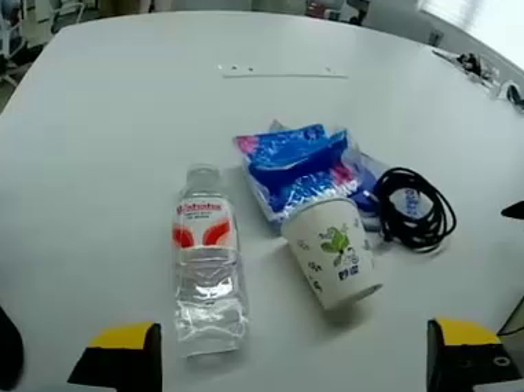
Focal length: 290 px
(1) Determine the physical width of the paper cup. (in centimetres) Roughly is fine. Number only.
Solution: 6
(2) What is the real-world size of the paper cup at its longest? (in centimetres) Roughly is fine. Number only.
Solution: 9
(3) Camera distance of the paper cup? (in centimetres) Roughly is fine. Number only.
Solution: 23
